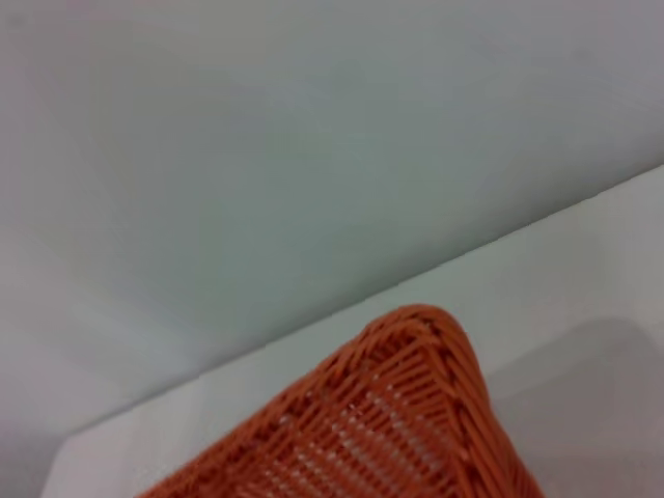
**If I'm looking through this camera, how far away is the spot at pixel (549,299)? (Unit: metres)**
~0.378 metres.

**If I'm looking through this camera, how far away is the spot at pixel (44,355)? (Unit: metres)**
~0.611 metres.

**If I'm looking through this camera, how far away is the pale wall at (260,156)? (Unit: metres)**
~0.391 metres.

**If I'm looking through this camera, how far away is the spot at pixel (550,80)? (Unit: metres)**
~0.341 metres.

**If I'm looking through this camera, how far away is the spot at pixel (524,307)? (Unit: metres)**
~0.387 metres.

